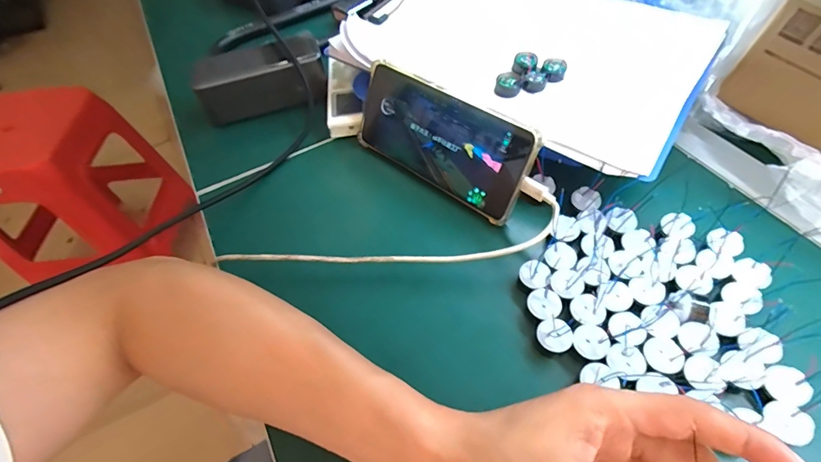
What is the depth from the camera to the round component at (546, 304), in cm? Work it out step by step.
Edge pixels: (526, 304), (562, 304)
Real span parallel to the image plane ~ 2.4 cm
Span in pixels = 562 - 526 = 36 px
Focal length ~ 410 px
Distance from the camera = focal length * real span / span in pixels = 410 * 2.4 / 36 = 27.3 cm
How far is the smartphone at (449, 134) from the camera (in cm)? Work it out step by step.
Edge pixels: (363, 101), (524, 179)
Real span parallel to the image plane ~ 15.0 cm
Span in pixels = sqrt((524 - 363)**2 + (179 - 101)**2) = 179 px
Distance from the camera = focal length * real span / span in pixels = 410 * 15.0 / 179 = 34.4 cm
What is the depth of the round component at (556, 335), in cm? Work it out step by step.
Edge pixels: (536, 335), (573, 335)
Real span parallel to the image plane ~ 2.4 cm
Span in pixels = 573 - 536 = 37 px
Distance from the camera = focal length * real span / span in pixels = 410 * 2.4 / 37 = 26.6 cm
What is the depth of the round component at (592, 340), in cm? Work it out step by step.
Edge pixels: (572, 342), (610, 342)
Real span parallel to the image plane ~ 2.4 cm
Span in pixels = 610 - 572 = 38 px
Distance from the camera = focal length * real span / span in pixels = 410 * 2.4 / 38 = 25.9 cm
